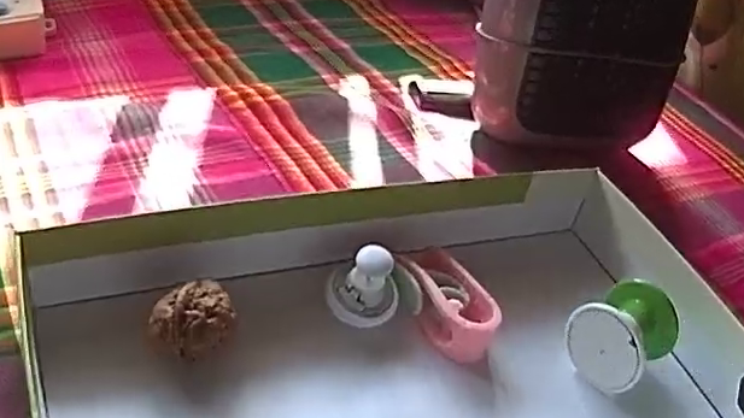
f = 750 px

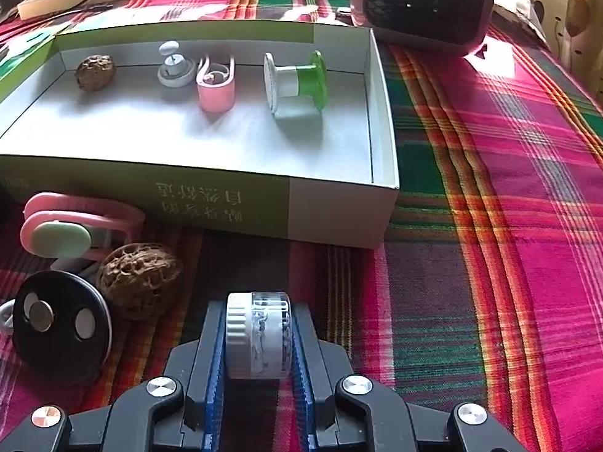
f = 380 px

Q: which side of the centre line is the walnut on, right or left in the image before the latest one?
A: left
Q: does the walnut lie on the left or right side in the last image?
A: left
